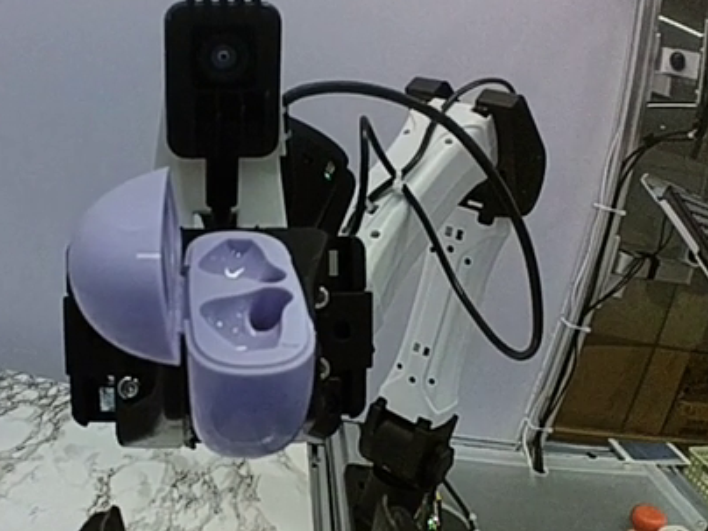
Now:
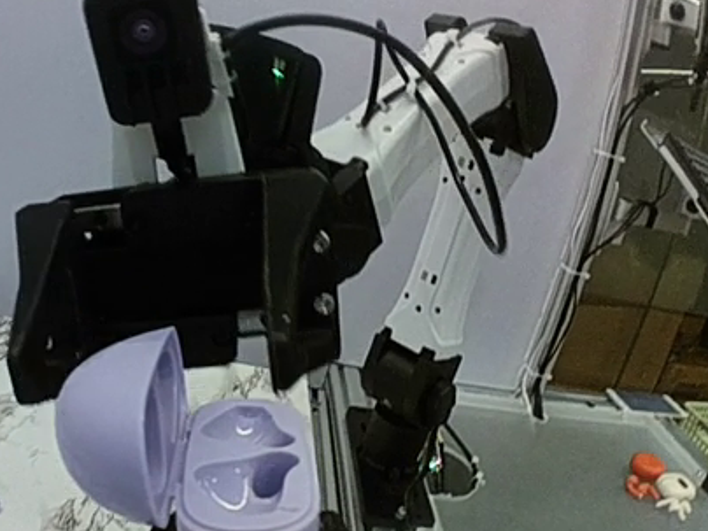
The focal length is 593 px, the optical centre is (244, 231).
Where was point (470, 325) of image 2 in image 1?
[468, 384]
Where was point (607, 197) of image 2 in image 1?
[607, 251]
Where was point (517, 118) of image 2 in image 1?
[506, 185]
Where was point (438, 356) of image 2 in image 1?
[435, 424]
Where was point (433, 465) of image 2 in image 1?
[431, 522]
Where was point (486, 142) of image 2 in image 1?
[475, 209]
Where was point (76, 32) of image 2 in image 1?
[78, 90]
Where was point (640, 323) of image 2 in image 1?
[647, 361]
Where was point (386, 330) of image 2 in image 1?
[380, 400]
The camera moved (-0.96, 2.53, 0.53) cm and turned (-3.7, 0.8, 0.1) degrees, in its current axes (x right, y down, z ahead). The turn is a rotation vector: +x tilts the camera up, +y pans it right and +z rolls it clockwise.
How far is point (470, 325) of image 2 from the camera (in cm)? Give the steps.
Same point in image 1: (468, 384)
Lens distortion: too large to triangulate
Depth ≈ 75.3 cm
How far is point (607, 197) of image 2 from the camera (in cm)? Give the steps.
Same point in image 1: (607, 251)
Lens distortion: too large to triangulate
Depth ≈ 67.0 cm
